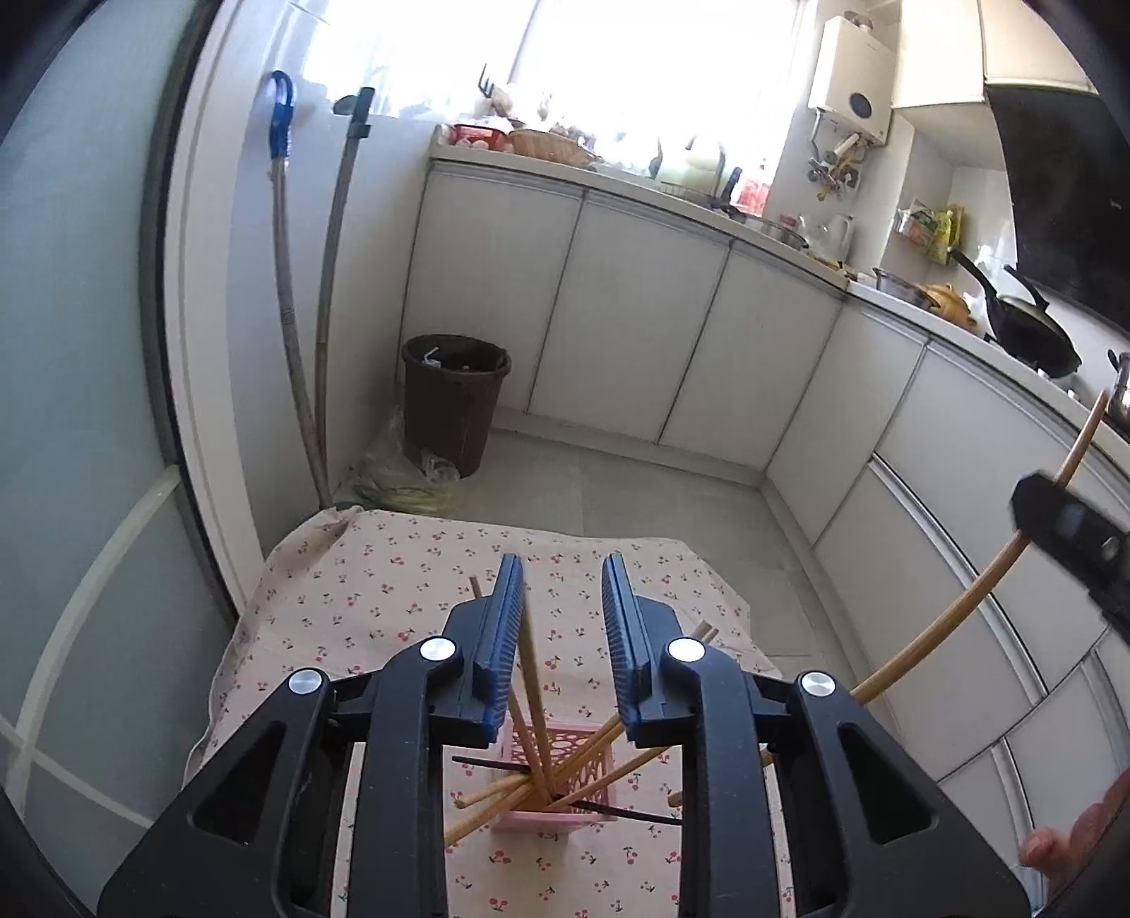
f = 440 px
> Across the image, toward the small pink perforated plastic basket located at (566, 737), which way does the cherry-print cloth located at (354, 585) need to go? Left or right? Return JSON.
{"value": "right"}
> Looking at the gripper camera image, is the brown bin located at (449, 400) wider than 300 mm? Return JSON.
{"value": false}
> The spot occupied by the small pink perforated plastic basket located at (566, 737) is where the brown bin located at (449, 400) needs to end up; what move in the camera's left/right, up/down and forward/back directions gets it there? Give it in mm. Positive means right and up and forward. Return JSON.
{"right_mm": 251, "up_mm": -335, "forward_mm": -639}
